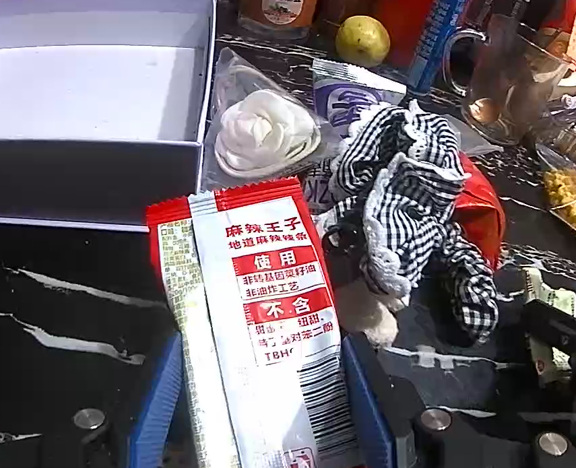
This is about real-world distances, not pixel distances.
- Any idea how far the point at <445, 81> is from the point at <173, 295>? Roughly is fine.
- 34 centimetres
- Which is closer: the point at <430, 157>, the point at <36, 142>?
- the point at <36, 142>
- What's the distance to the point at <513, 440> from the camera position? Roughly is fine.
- 17 centimetres
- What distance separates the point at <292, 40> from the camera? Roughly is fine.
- 41 centimetres
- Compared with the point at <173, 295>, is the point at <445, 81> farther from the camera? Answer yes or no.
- yes
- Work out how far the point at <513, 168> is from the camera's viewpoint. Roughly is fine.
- 34 centimetres
